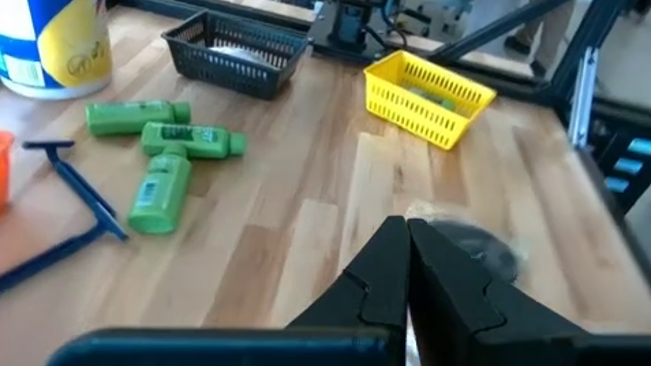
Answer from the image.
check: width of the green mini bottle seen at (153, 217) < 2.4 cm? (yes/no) no
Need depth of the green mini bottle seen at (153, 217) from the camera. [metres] Approximately 0.350 m.
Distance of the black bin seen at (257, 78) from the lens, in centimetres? Depth: 54.1 cm.
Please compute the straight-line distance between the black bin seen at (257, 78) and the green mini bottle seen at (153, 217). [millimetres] approx 245 mm
